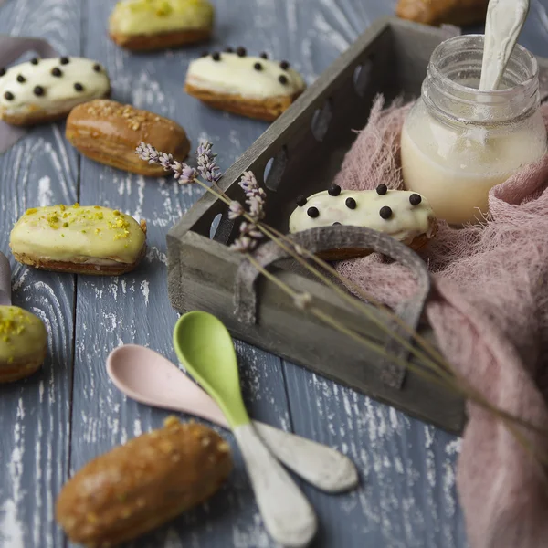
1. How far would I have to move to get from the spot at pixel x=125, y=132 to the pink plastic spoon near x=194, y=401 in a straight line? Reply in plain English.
The distance separating the spot at pixel x=125, y=132 and the pink plastic spoon near x=194, y=401 is roughly 0.205 meters.
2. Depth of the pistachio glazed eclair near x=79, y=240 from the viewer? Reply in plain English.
From where the picture was taken, the pistachio glazed eclair near x=79, y=240 is about 0.638 meters away.
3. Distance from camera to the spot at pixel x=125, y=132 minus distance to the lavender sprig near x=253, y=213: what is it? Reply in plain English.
Subtracting the depth of the lavender sprig near x=253, y=213 from that of the spot at pixel x=125, y=132 gives 0.124 meters.
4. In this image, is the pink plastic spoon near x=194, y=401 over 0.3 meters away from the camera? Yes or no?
Yes.
